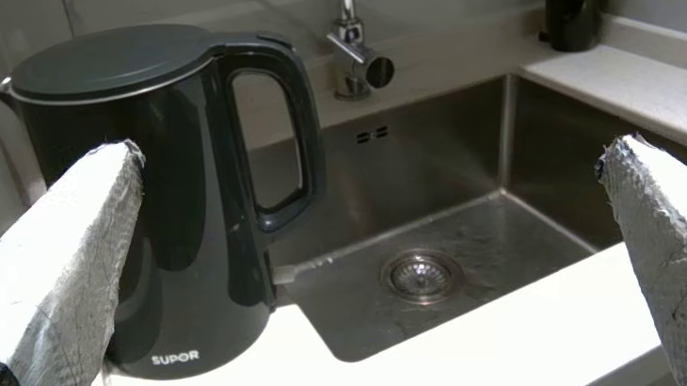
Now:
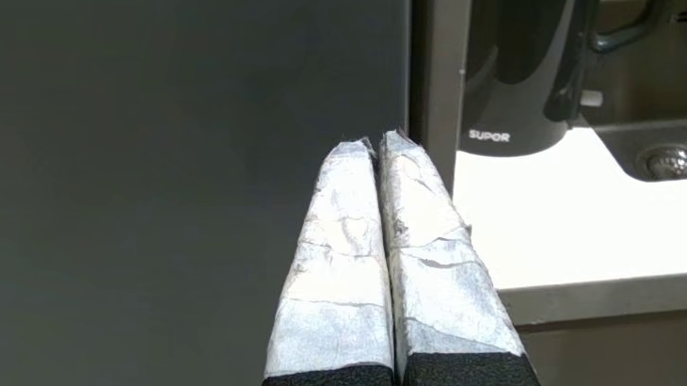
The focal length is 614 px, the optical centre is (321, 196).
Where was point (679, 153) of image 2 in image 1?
[417, 258]
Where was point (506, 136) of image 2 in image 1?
[195, 354]
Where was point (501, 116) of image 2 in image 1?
[183, 325]
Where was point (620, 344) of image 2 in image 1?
out of view
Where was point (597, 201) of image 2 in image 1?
out of view
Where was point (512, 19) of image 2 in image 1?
[149, 234]
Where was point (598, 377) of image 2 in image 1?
out of view
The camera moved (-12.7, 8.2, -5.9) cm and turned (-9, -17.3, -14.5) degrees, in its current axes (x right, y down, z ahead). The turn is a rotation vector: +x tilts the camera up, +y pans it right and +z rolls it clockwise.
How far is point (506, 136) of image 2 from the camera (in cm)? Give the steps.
In image 1: (195, 354)
Lens distortion: small
Without the rotation = (195, 354) rotated by (9, 17.3, 14.5) degrees = (360, 241)
Parallax in x = 360 − 506 = -146 px
Pixels from centre = 360 − 321 = 39 px
Depth = (focal length × move right − pixels from centre × move ahead) ÷ parallax = (614 × (-12.7) − 39 × (-5.9)) ÷ (-146) = (-7797.8 − (-230.1)) ÷ (-146) = -7567.7 ÷ (-146) = 51.8 cm
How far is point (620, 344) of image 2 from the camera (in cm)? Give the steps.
In image 1: out of view, so can't triangulate
Estimated depth ≈ 48.9 cm
